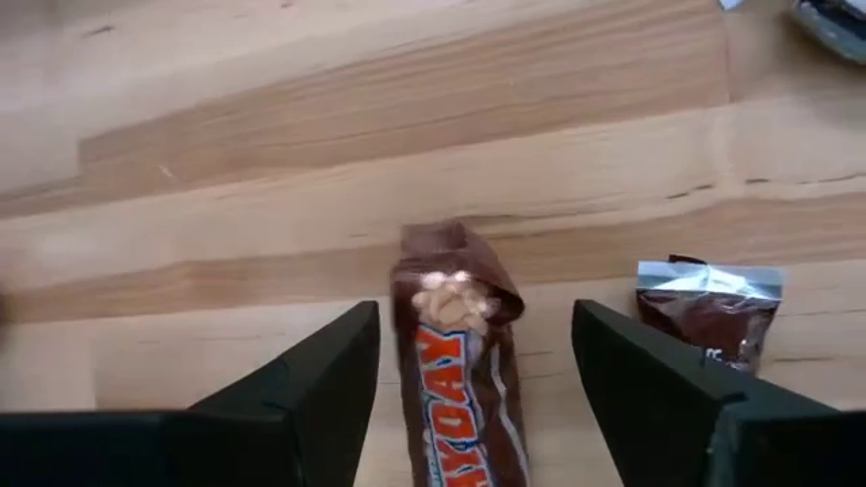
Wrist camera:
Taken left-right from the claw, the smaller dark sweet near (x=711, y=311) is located 5.8 centimetres right.
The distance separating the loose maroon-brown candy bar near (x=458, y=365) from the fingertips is 1.5 centimetres.
